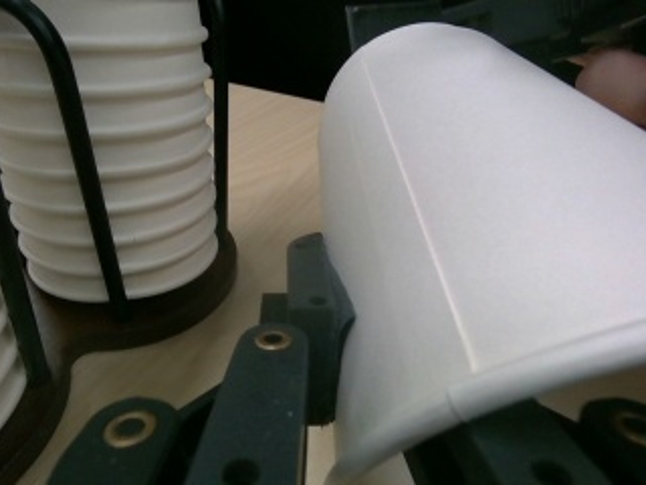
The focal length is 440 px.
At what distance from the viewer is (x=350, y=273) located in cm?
8.8

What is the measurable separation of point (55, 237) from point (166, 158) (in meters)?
0.05

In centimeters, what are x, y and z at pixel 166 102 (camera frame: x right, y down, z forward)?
(-5.5, -5.0, 15.1)

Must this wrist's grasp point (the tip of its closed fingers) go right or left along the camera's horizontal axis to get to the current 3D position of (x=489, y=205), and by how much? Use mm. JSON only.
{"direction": "right", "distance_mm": 25}

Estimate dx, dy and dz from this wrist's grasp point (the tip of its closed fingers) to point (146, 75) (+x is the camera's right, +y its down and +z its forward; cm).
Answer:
(-6.0, -6.3, 2.8)

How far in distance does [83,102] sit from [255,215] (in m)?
0.15

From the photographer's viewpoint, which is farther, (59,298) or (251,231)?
(251,231)

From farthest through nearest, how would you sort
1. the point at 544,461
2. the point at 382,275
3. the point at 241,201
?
the point at 241,201, the point at 382,275, the point at 544,461

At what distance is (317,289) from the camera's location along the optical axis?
8.4 centimetres

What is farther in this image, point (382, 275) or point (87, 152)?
point (87, 152)

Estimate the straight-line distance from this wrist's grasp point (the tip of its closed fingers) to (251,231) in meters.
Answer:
0.15

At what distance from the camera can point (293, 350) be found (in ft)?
0.23

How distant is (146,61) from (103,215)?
0.05 m

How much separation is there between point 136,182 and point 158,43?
4.8 centimetres

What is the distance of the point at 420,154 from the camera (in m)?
0.09

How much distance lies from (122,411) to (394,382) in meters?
0.04

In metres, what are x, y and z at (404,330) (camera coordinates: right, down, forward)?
(0.013, 0.014, 0.069)

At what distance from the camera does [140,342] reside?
0.18 metres

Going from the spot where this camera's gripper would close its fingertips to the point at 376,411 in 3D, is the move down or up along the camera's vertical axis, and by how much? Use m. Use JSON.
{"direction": "down", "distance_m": 0.018}

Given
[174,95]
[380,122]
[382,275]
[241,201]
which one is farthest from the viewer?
[241,201]

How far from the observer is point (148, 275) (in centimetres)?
17.3

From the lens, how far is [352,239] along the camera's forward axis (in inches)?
3.60

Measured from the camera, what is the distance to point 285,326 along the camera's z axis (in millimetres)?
74

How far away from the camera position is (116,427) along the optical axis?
2.27 inches

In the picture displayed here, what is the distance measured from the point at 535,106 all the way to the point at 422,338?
0.05 meters

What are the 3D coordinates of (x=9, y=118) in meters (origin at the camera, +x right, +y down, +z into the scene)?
(-0.103, -0.041, 0.135)

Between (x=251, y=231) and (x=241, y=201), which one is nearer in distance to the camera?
(x=251, y=231)
